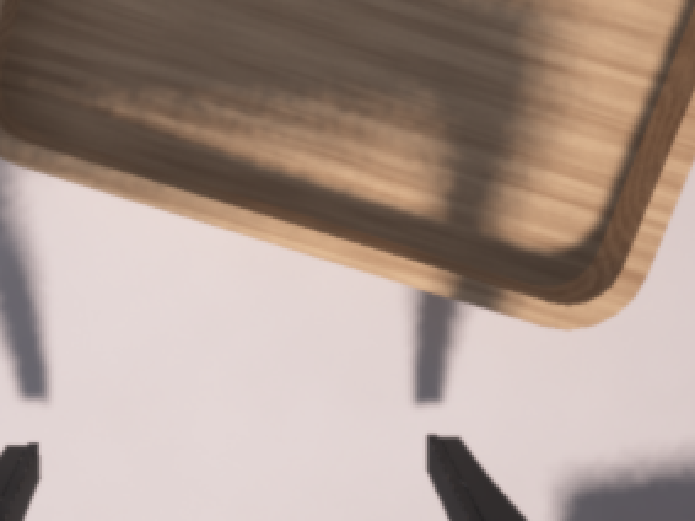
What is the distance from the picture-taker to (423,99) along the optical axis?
153mm

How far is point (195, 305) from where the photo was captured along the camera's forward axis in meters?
0.163

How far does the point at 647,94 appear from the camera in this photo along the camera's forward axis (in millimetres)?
158

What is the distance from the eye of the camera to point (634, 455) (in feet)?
0.606

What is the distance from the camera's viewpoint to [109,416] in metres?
0.168

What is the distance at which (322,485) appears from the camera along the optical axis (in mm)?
178
